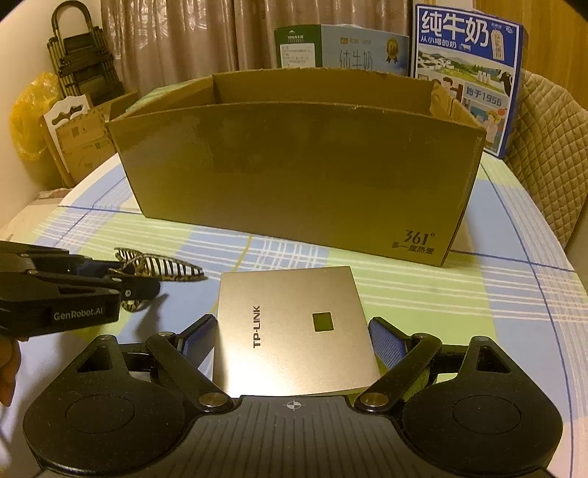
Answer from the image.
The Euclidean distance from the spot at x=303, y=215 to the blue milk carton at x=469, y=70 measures 0.455 meters.
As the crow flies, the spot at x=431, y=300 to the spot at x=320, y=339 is 0.115 meters.
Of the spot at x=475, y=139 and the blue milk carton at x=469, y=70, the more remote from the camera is the blue milk carton at x=469, y=70.
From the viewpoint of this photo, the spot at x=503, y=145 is 0.371 meters away.
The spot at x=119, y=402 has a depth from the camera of 0.048 meters.
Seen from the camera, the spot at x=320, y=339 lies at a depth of 0.132 meters.
